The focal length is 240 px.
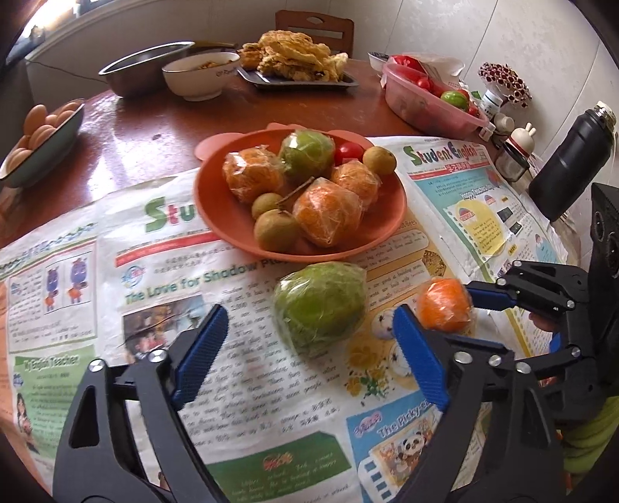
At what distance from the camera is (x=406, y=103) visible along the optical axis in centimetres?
29.1

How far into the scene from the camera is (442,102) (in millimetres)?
240

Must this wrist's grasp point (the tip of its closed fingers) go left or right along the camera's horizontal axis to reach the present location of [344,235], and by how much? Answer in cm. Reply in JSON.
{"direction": "right", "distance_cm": 2.2}

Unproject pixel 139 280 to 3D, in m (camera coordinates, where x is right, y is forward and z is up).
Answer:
(-0.110, 0.125, -0.021)

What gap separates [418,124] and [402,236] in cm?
23.7

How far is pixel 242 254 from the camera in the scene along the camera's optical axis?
0.15 meters

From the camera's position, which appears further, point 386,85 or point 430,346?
point 386,85

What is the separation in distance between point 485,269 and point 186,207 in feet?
0.88

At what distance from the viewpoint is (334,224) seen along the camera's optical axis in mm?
133

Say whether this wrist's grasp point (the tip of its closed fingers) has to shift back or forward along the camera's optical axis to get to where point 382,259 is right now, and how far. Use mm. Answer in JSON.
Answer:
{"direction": "forward", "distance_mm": 37}

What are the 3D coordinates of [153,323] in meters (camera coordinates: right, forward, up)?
(-0.092, 0.114, -0.045)

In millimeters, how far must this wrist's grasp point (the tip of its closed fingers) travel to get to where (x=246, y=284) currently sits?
41

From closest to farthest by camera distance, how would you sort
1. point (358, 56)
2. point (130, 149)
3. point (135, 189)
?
point (135, 189) < point (130, 149) < point (358, 56)

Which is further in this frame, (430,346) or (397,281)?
(397,281)

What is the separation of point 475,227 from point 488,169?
0.19m

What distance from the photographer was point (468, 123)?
0.855 feet

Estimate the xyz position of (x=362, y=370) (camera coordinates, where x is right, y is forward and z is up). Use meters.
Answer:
(0.031, 0.124, -0.071)

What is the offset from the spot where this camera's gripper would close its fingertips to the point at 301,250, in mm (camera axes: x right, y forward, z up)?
(-4, 13, 33)

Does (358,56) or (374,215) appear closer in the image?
(374,215)

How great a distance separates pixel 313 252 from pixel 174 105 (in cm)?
30.5

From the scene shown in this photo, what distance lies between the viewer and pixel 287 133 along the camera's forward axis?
19.7 centimetres

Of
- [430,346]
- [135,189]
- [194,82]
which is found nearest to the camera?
[430,346]

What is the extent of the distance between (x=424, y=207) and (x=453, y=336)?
138 mm

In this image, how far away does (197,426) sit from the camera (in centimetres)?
9.0

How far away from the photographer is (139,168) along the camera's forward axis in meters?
0.18

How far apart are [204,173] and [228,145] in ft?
0.12

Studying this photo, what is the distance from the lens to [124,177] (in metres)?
0.17
